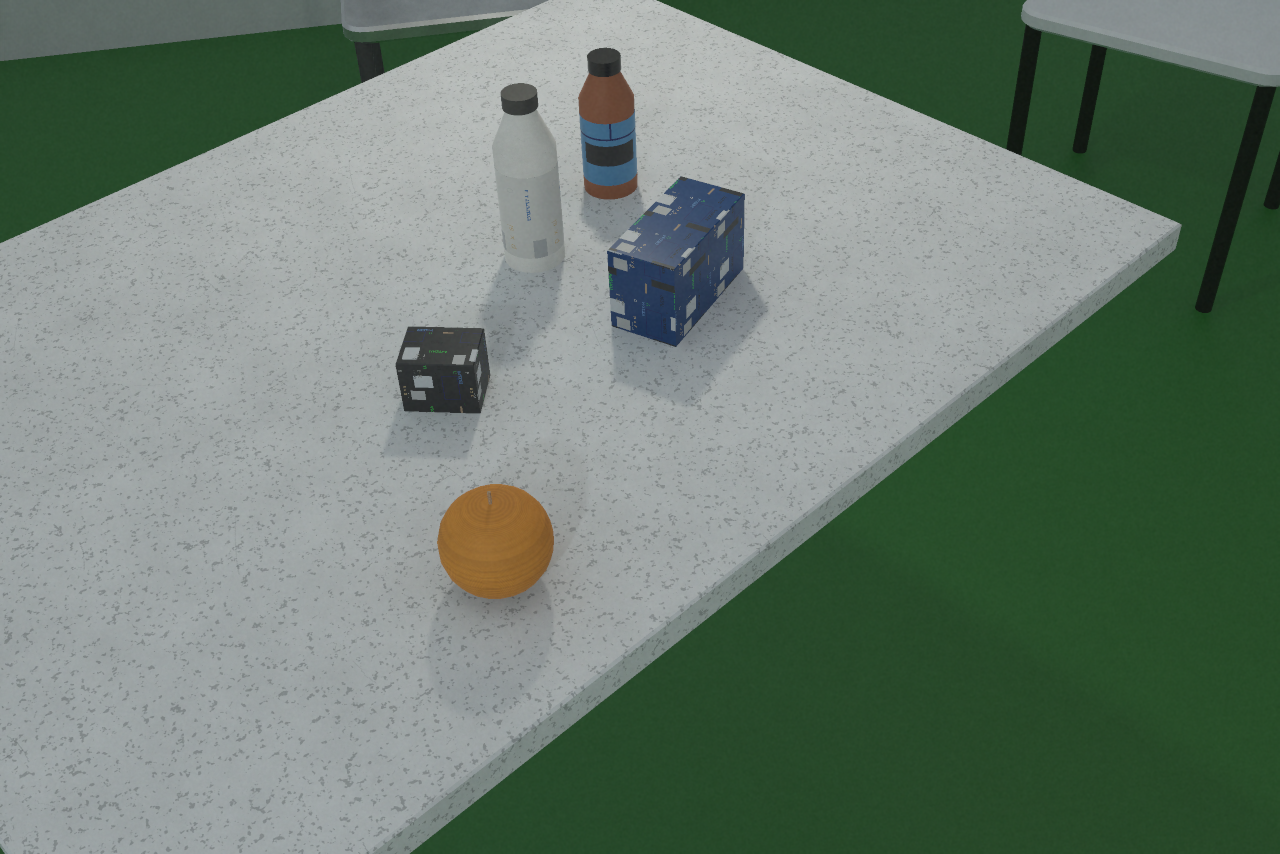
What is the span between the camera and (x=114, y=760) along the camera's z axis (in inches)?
34.90

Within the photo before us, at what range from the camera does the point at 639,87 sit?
1.495 meters

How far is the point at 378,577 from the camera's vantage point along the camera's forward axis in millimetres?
993

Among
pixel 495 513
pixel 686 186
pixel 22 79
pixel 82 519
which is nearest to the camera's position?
pixel 495 513

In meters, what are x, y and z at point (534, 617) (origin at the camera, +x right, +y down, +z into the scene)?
(-0.071, 0.128, 0.961)

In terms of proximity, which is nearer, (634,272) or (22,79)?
(634,272)

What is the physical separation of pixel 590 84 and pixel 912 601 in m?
1.013

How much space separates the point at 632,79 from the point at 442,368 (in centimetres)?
54.7

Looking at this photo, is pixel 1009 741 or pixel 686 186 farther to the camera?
pixel 1009 741

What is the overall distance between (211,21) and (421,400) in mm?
2563

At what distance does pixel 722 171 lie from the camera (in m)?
1.368

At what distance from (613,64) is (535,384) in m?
0.314

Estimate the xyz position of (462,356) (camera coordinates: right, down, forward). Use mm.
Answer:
(-135, -54, 1093)

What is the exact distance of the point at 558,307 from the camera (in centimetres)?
121.7

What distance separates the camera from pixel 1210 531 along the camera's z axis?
2.091 meters

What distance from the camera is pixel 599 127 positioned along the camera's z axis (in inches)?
50.72

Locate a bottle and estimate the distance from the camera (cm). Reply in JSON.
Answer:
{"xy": [607, 128], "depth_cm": 128.8}

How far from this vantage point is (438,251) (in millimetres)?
1285
